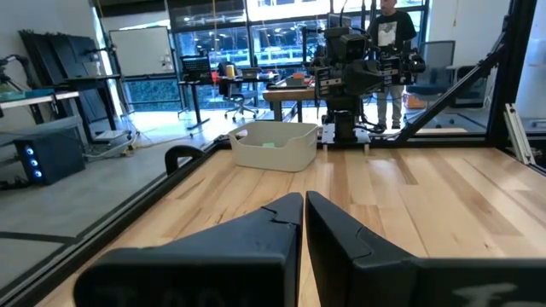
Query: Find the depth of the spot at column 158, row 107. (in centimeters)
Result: 492 centimetres
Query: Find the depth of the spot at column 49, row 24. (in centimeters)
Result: 380 centimetres
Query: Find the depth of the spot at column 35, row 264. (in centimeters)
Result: 165 centimetres
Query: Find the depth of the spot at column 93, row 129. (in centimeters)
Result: 412 centimetres
